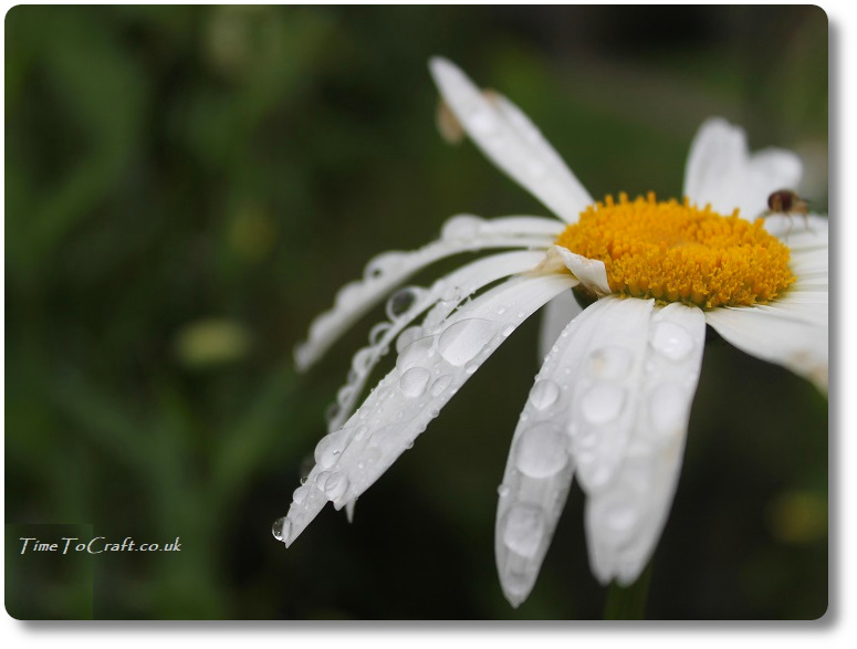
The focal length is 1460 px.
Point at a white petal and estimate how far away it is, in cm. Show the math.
Location: (554, 439)
Opposite edges: (503, 592), (612, 297)
Span in pixels = sqrt((612 - 503)^2 + (592 - 297)^2) = 314 px
Real span ≈ 2.5 cm
Distance = focal length * real span / span in pixels = 1460 * 2.5 / 314 = 11.6 cm
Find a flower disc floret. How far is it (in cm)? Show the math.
Location: (680, 252)
Opposite edges: (565, 230), (793, 274)
Span in pixels = sqrt((793 - 565)^2 + (274 - 230)^2) = 232 px
Real span ≈ 2.2 cm
Distance = focal length * real span / span in pixels = 1460 * 2.2 / 232 = 13.8 cm
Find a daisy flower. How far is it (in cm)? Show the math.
Location: (592, 346)
Opposite edges: (278, 523), (822, 218)
Span in pixels = sqrt((822 - 278)^2 + (523 - 218)^2) = 624 px
Real span ≈ 5.6 cm
Distance = focal length * real span / span in pixels = 1460 * 5.6 / 624 = 13.1 cm
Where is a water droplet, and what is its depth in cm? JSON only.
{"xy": [668, 410], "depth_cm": 11.4}
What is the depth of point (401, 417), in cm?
12.3
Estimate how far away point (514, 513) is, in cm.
11.6
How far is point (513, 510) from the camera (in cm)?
11.6
